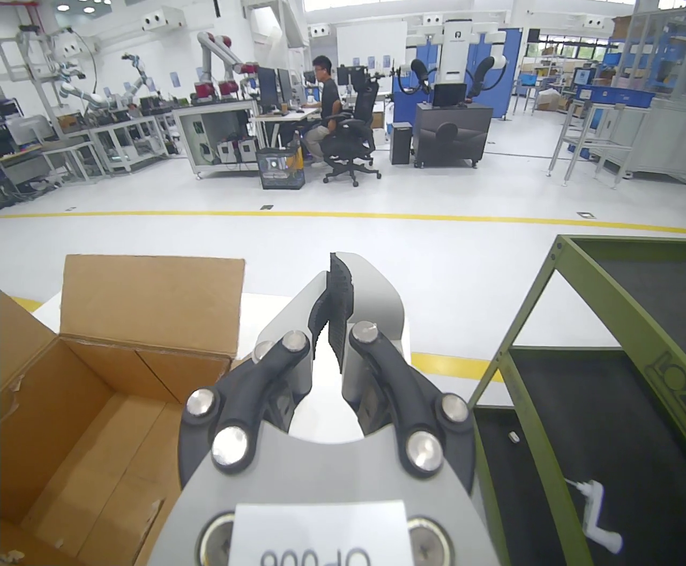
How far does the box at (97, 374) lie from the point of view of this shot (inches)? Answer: 16.2 in
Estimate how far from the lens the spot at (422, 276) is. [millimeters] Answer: 1605 mm
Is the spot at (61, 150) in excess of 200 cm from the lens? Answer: yes
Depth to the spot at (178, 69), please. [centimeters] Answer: 472.9 cm
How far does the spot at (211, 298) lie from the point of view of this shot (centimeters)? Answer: 31.8 cm
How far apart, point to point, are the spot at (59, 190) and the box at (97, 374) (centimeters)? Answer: 532.9 cm
